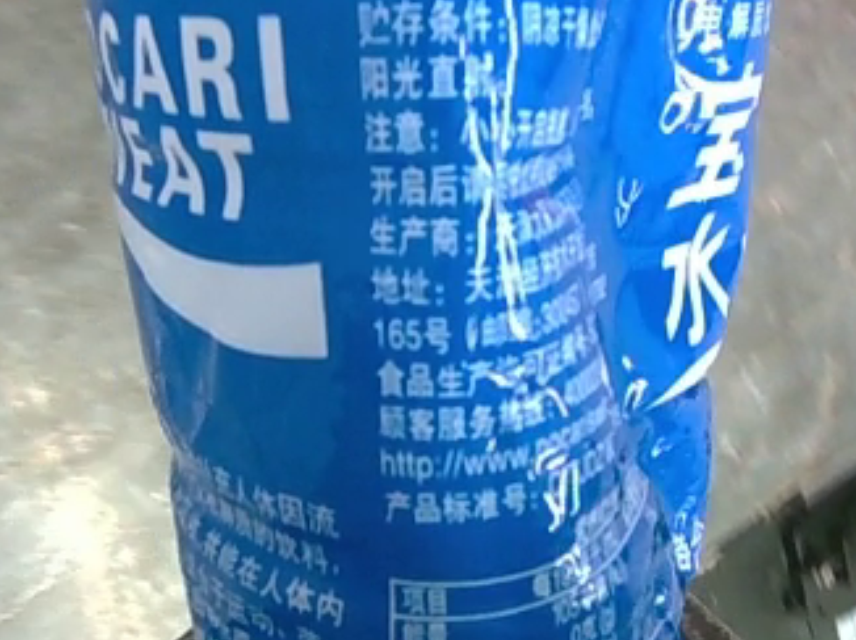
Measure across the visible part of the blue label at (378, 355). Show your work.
Real size ≈ 4.3 cm
Endpoints: (145, 355), (712, 355)
Apparent size = 712 − 145 = 567 px
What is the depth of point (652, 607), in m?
0.08
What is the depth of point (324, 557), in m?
0.07
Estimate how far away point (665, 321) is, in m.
0.08
